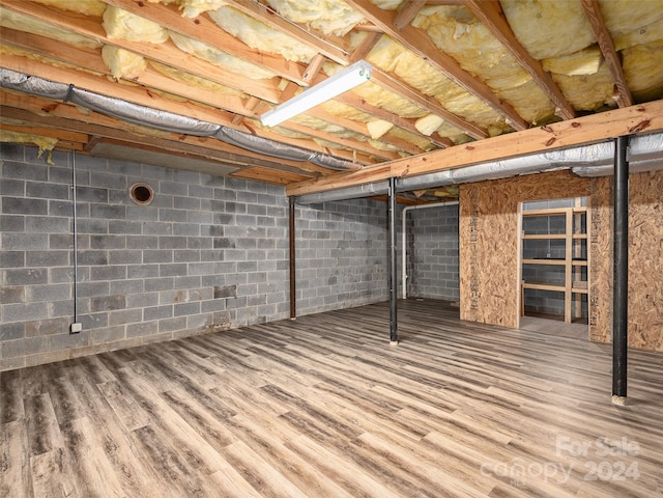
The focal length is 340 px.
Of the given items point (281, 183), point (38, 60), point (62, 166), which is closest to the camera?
point (38, 60)

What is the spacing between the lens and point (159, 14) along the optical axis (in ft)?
5.23

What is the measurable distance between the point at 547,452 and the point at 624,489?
333 millimetres

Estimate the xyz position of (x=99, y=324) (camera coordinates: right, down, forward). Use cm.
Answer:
(-263, 85, 381)

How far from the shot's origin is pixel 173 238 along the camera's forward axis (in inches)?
173

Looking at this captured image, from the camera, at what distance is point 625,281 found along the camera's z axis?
2.51m

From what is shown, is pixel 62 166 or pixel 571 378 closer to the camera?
pixel 571 378

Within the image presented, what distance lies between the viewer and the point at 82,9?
1659 mm

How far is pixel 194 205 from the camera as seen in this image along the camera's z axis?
15.0 feet

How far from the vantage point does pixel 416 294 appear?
7.91 metres

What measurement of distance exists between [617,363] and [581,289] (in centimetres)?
314

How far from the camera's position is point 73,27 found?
5.47 ft

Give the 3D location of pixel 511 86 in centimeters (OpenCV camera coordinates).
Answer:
(126, -114, 236)

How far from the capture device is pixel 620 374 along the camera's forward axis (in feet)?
8.20

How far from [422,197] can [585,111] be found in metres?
3.69

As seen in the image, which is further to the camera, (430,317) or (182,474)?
(430,317)

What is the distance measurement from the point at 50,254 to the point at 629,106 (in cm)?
540

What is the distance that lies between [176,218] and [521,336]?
4747 mm

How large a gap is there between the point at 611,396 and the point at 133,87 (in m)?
4.24

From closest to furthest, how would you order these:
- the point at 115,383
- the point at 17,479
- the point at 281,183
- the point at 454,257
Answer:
the point at 17,479 < the point at 115,383 < the point at 281,183 < the point at 454,257

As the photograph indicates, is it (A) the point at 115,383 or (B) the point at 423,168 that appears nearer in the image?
(A) the point at 115,383

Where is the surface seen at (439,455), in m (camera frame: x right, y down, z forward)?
(0.61, 1.16, 1.88)

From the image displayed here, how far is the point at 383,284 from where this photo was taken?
24.3 ft
